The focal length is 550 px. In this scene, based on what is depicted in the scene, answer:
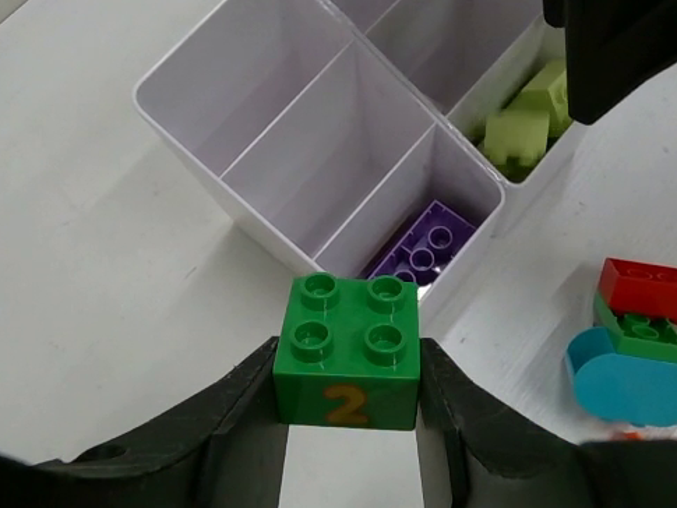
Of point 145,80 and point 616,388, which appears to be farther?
point 616,388

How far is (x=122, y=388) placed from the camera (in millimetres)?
336

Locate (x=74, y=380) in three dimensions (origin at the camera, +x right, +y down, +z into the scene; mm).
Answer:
(-163, 78, 342)

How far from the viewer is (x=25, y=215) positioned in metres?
0.388

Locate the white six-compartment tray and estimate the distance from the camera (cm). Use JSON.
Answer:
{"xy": [222, 66], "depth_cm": 27.1}

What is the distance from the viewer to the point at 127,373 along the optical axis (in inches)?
13.35

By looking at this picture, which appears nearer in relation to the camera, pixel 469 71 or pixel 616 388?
pixel 616 388

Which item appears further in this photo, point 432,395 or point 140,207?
point 140,207

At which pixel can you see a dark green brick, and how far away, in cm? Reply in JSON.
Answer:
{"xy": [346, 366], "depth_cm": 11.5}

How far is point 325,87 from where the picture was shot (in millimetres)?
268

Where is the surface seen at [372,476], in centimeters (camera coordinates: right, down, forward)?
(1.9, 12.5, 29.8)

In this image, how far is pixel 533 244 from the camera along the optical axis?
332mm

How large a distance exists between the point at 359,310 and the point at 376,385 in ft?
0.066

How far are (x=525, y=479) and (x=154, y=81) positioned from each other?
243mm

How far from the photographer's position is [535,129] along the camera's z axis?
0.294 meters

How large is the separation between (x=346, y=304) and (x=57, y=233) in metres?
0.316

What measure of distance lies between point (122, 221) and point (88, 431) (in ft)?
0.450

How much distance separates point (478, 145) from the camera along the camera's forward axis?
32.1 cm

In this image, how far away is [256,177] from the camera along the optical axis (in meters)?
0.267
